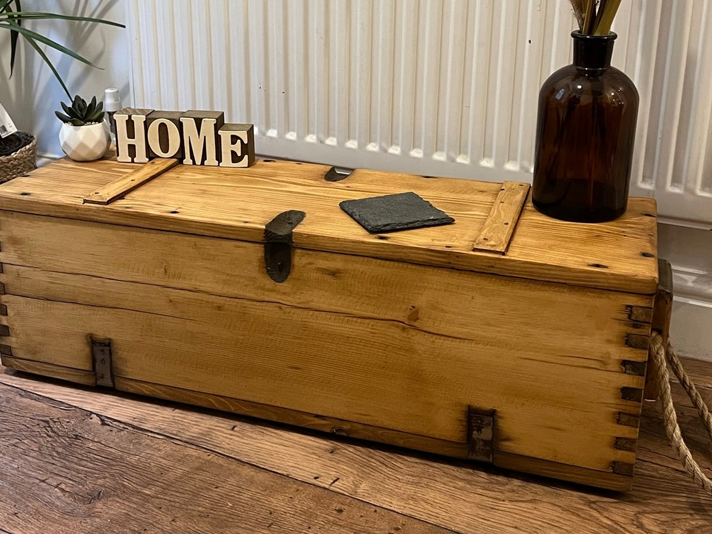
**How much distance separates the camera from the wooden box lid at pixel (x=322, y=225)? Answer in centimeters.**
133.8 centimeters

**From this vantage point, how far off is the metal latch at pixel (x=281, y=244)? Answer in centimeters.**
132.1 centimeters

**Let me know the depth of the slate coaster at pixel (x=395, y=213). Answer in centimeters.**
134.4 centimeters

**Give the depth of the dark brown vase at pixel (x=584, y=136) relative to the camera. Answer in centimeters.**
129.7 centimeters

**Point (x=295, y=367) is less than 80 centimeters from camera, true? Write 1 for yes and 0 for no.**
0

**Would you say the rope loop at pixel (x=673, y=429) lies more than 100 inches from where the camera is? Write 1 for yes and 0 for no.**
0

